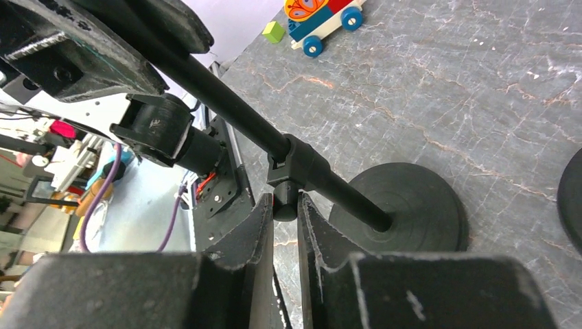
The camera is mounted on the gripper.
Query: How far would my fingertips travel in a straight line to get to the black joint at column 285, row 195? (Unit: cm) Answer in JSON.
Result: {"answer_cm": 0.9}
Query: With respect to the gripper, is the toy train located on the left or on the right? Answer in JSON.
Result: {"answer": "right"}
Query: What distance is the toy train from the camera at? (Unit: cm) Answer in JSON.
Result: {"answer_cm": 38.9}
